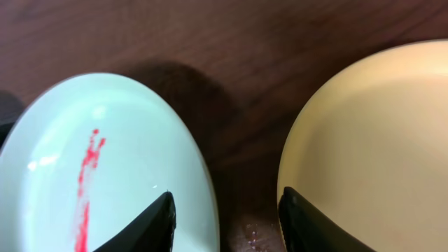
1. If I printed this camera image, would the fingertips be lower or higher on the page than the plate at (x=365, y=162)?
lower
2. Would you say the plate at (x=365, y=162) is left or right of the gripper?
right
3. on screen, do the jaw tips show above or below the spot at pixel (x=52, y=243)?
above
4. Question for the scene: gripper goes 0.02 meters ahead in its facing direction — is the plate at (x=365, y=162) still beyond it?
yes
